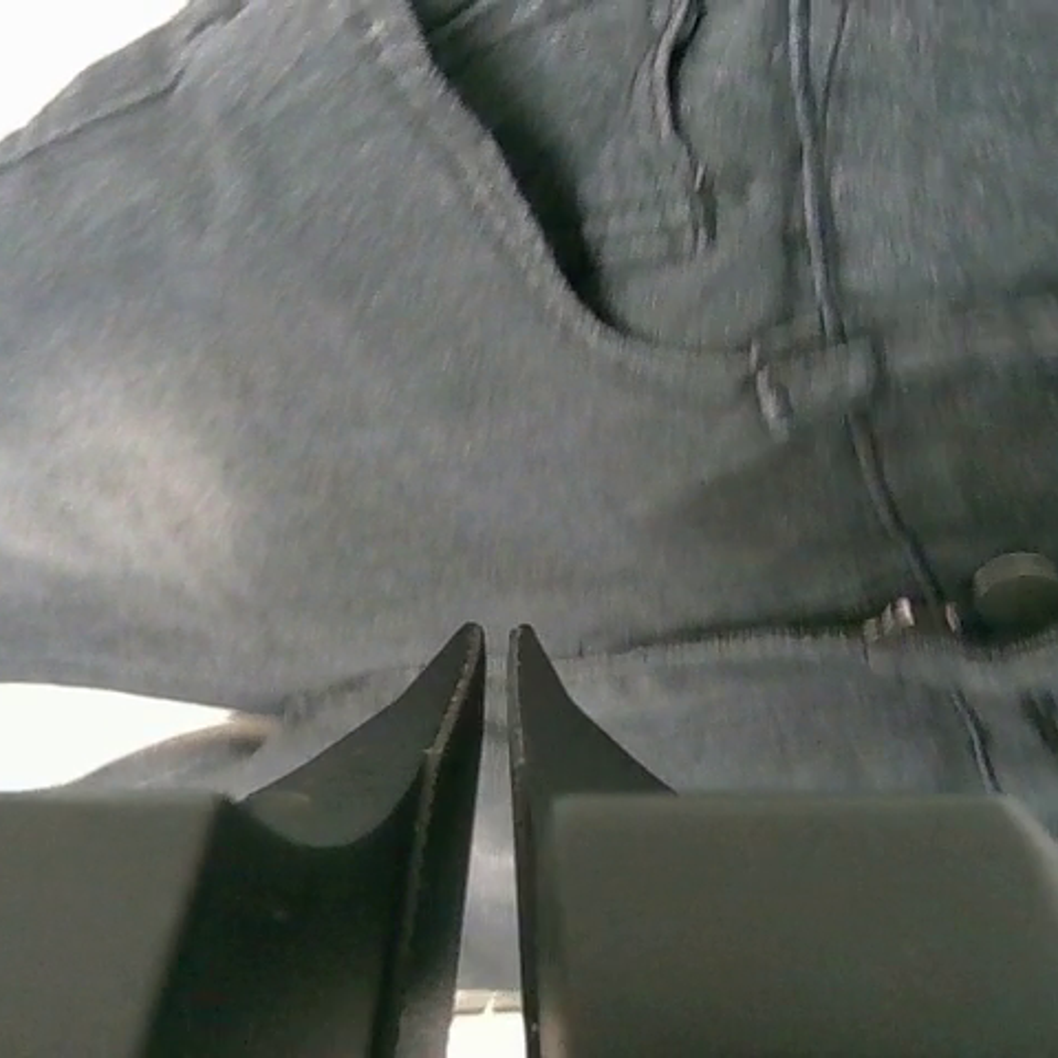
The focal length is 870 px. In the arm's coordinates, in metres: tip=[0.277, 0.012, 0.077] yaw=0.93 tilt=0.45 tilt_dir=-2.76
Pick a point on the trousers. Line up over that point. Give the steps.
Trousers: pixel (671, 336)
Where the gripper would land: (619, 447)
Offset right in the picture ≈ 0.009 m
Offset up in the picture ≈ 0.029 m
Picture right, in the arm's axes = (cos(yaw), sin(yaw)) = (cos(0.93), sin(0.93)) = (0.598, 0.802)
Picture up, in the arm's axes = (-sin(yaw), cos(yaw)) = (-0.802, 0.598)
Move = offset right × picture right + offset up × picture up = 0.009 × (0.598, 0.802) + 0.029 × (-0.802, 0.598) = (-0.018, 0.025) m
New position = tip + move = (0.277, 0.012) + (-0.018, 0.025) = (0.259, 0.037) m
Distance to move = √((-0.018)² + 0.025²) = 0.031 m
Lined up already (within 0.02 m)? 0.031 ≥ 0.02, so no
